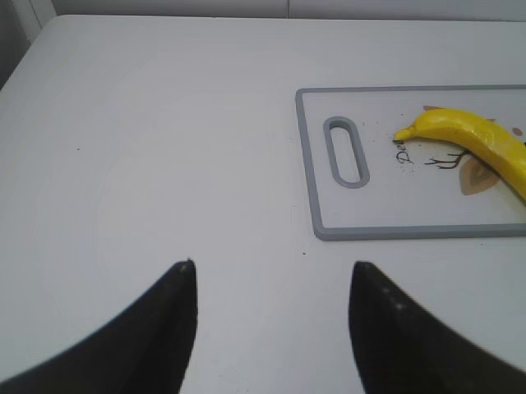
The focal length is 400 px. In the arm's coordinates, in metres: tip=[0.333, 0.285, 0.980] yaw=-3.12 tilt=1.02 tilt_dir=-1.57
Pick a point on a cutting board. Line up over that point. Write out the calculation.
Cutting board: pixel (375, 188)
Going straight down, the gripper lands: below the image
Error right in the image ≈ 0.121 m
Error up in the image ≈ 0.212 m
Image right, in the arm's axes = (cos(yaw), sin(yaw)) = (cos(-3.12), sin(-3.12)) = (-1.000, -0.022)
Image up, in the arm's axes = (-sin(yaw), cos(yaw)) = (0.022, -1.000)
Move = error right * image right + error up * image up = 0.121 * (-1.000, -0.022) + 0.212 * (0.022, -1.000) = (-0.116, -0.215) m
Target = tip + move = (0.333, 0.285) + (-0.116, -0.215) = (0.217, 0.070) m
Distance to move = sqrt((-0.116)^2 + (-0.215)^2) = 0.244 m
Lined up already (within 0.02 m)? 0.244 >= 0.02, so no
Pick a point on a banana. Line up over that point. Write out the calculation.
Banana: pixel (457, 126)
Going straight down, the gripper lands: below the image
Error right in the image ≈ 0.215 m
Error up in the image ≈ 0.281 m
Image right, in the arm's axes = (cos(yaw), sin(yaw)) = (cos(-3.12), sin(-3.12)) = (-1.000, -0.022)
Image up, in the arm's axes = (-sin(yaw), cos(yaw)) = (0.022, -1.000)
Move = error right * image right + error up * image up = 0.215 * (-1.000, -0.022) + 0.281 * (0.022, -1.000) = (-0.209, -0.286) m
Target = tip + move = (0.333, 0.285) + (-0.209, -0.286) = (0.124, -0.001) m
Distance to move = sqrt((-0.209)^2 + (-0.286)^2) = 0.354 m
Lined up already (within 0.02 m)? 0.354 >= 0.02, so no
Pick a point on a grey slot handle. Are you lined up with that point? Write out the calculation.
Grey slot handle: pixel (342, 122)
Going straight down, the gripper lands: below the image
Error right in the image ≈ 0.098 m
Error up in the image ≈ 0.316 m
Image right, in the arm's axes = (cos(yaw), sin(yaw)) = (cos(-3.12), sin(-3.12)) = (-1.000, -0.022)
Image up, in the arm's axes = (-sin(yaw), cos(yaw)) = (0.022, -1.000)
Move = error right * image right + error up * image up = 0.098 * (-1.000, -0.022) + 0.316 * (0.022, -1.000) = (-0.091, -0.318) m
Target = tip + move = (0.333, 0.285) + (-0.091, -0.318) = (0.242, -0.033) m
Distance to move = sqrt((-0.091)^2 + (-0.318)^2) = 0.331 m
Lined up (within 0.02 m)? 0.331 >= 0.02, so no
